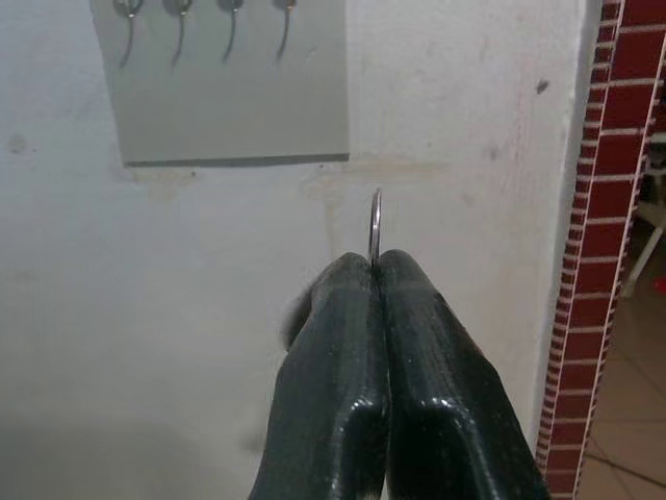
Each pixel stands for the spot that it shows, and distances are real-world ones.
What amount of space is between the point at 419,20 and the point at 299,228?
0.926 feet

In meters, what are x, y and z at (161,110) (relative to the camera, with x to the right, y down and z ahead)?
(-0.207, -0.163, 0.508)

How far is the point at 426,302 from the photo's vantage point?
0.072 metres

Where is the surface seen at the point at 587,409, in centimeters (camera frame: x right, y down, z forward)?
(36.6, 23.6, 60.5)

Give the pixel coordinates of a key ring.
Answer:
(375, 223)

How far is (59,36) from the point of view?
1.598 feet

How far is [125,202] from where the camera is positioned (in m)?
0.557

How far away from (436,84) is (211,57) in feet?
0.856

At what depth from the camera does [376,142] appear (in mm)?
513

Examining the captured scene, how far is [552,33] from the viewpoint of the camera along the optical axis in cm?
46.7

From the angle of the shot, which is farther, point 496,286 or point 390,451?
point 496,286

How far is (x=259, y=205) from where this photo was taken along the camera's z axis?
54.8 cm

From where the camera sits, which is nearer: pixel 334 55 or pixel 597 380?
pixel 334 55

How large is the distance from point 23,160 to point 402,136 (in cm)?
48.5

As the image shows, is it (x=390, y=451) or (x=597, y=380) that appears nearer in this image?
(x=390, y=451)

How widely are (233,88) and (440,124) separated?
0.248 metres

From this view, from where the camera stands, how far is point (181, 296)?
60.2cm

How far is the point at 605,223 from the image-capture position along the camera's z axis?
0.510 meters
